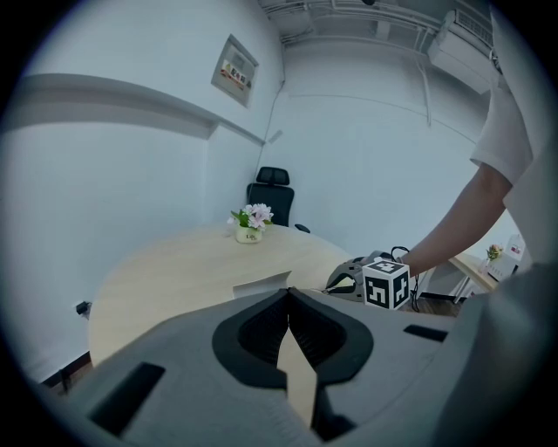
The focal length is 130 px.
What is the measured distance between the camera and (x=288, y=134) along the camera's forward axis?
1.299 meters

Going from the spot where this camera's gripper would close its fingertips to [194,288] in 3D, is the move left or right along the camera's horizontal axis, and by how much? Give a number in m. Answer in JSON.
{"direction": "left", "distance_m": 0.243}

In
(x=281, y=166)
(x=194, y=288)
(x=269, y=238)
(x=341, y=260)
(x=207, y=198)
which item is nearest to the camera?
(x=194, y=288)

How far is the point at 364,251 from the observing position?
1.292 metres

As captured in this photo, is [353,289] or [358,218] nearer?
[353,289]

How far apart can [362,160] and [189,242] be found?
1512 millimetres

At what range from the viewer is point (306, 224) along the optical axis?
58.18 inches

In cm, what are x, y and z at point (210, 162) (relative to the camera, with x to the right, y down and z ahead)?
(-55.9, -47.8, 90.4)

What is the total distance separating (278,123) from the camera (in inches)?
50.17

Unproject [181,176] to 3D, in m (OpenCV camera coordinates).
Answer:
(-0.703, -0.330, 0.765)

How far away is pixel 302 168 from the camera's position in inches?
52.91

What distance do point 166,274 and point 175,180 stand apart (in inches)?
28.35

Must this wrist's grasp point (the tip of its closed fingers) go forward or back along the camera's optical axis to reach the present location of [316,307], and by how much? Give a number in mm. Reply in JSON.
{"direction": "back", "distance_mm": 37}

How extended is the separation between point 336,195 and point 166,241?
1.401m

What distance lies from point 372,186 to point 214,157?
143.6 centimetres

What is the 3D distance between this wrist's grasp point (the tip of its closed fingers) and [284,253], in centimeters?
45.0

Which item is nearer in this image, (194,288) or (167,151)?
(194,288)

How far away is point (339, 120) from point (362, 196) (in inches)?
32.57

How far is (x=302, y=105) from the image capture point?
3.793ft

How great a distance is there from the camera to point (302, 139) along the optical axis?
4.148ft

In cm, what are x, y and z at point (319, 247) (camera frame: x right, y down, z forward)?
(19.5, 12.4, 66.2)

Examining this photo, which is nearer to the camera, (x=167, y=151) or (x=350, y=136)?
(x=167, y=151)

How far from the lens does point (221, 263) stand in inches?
16.69

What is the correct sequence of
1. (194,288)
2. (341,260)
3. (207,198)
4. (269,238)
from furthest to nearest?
(207,198), (269,238), (341,260), (194,288)

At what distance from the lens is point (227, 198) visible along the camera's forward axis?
1.155 meters

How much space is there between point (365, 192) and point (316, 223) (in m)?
0.609

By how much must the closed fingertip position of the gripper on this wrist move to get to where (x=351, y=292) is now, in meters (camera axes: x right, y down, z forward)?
(0.151, 0.104, 0.149)
